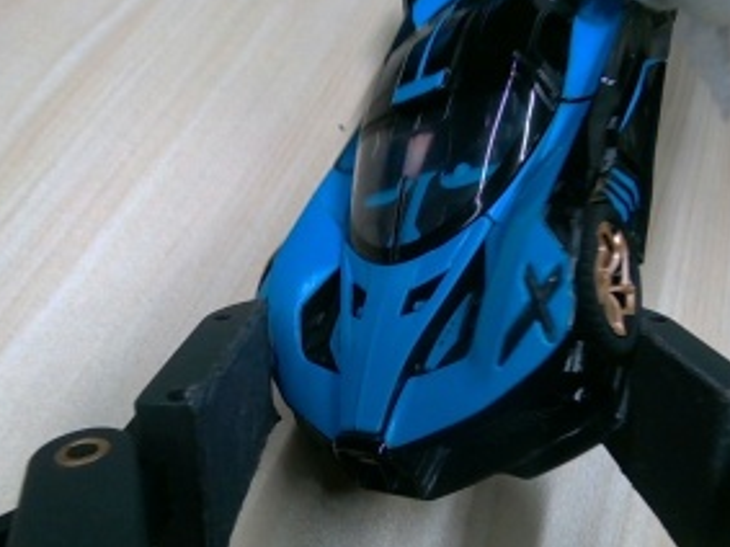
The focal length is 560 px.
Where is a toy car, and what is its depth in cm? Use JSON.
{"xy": [452, 279], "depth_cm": 7.9}
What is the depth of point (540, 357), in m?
0.074
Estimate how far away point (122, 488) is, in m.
0.055
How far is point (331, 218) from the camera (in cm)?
9.5
